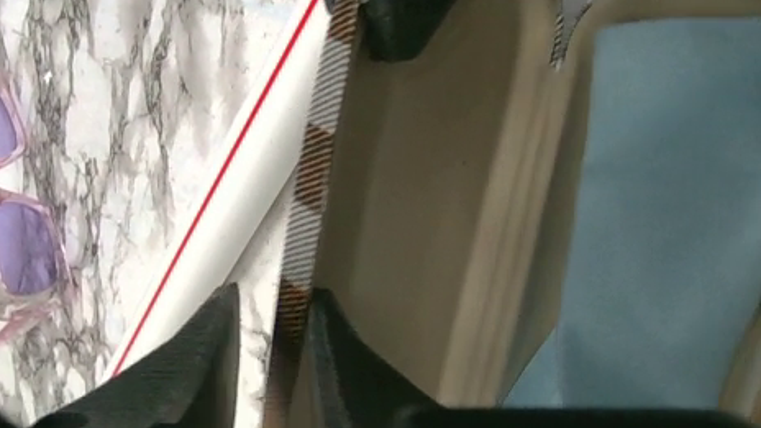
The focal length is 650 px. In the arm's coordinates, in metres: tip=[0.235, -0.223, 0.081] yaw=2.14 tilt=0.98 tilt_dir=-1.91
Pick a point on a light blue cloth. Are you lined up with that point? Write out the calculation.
Light blue cloth: pixel (704, 140)
Spot straight below the gripper: (427, 258)
Offset right in the image ≈ 0.074 m
Offset up in the image ≈ 0.038 m
Image right, in the arm's axes = (cos(yaw), sin(yaw)) = (cos(2.14), sin(2.14)) = (-0.539, 0.842)
Image up, in the arm's axes = (-sin(yaw), cos(yaw)) = (-0.842, -0.539)
Move = offset right × image right + offset up × image up = 0.074 × (-0.539, 0.842) + 0.038 × (-0.842, -0.539) = (-0.072, 0.042) m
New position = tip + move = (0.235, -0.223) + (-0.072, 0.042) = (0.163, -0.181) m
Length of the move = √((-0.072)² + 0.042²) = 0.083 m
Lined up (within 0.02 m)? 0.083 ≥ 0.02, so no
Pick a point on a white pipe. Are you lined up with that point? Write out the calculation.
White pipe: pixel (256, 163)
Spot straight below the gripper: (427, 258)
Offset right in the image ≈ -0.046 m
Offset up in the image ≈ 0.028 m
Image right, in the arm's axes = (cos(yaw), sin(yaw)) = (cos(2.14), sin(2.14)) = (-0.539, 0.842)
Image up, in the arm's axes = (-sin(yaw), cos(yaw)) = (-0.842, -0.539)
Move = offset right × image right + offset up × image up = -0.046 × (-0.539, 0.842) + 0.028 × (-0.842, -0.539) = (0.001, -0.054) m
New position = tip + move = (0.235, -0.223) + (0.001, -0.054) = (0.236, -0.277) m
Length of the move = √(0.001² + (-0.054)²) = 0.054 m
Lined up (within 0.02 m)? 0.054 ≥ 0.02, so no
